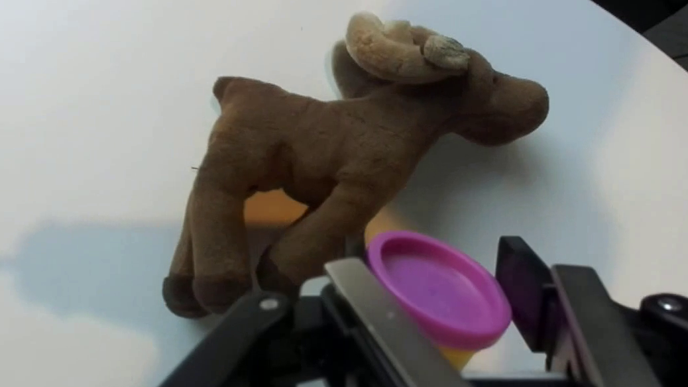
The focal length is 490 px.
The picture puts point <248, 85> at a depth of 0.244 m.
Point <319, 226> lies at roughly 0.230 m from the camera.
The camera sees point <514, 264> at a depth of 0.158 m.
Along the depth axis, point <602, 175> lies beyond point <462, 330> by 0.171 m.
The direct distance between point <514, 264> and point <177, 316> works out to 0.170 m.
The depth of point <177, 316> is 0.246 m.
